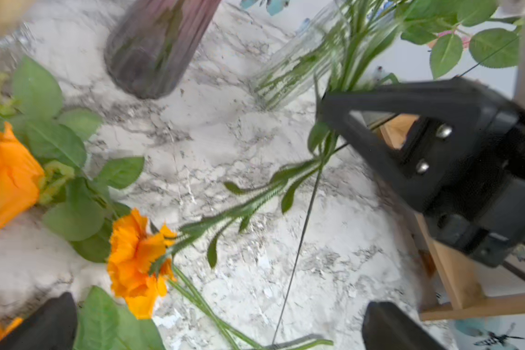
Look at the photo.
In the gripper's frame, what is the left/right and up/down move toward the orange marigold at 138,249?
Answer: 53 mm left; 66 mm down
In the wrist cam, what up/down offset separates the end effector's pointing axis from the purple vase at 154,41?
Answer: 22 mm up
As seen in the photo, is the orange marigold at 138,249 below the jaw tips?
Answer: no
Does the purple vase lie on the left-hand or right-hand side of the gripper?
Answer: left
